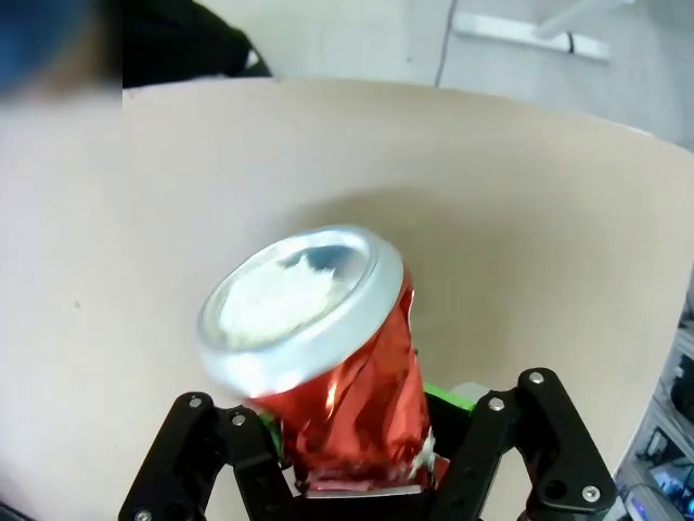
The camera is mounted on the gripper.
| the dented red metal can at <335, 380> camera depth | 4 inches |
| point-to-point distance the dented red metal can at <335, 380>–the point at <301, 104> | 4 inches |
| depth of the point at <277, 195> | 6 inches |
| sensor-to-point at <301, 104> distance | 5 inches |
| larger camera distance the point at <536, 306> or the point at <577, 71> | The point at <577, 71> |
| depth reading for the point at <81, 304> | 6 inches |
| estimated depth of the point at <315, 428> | 4 inches |
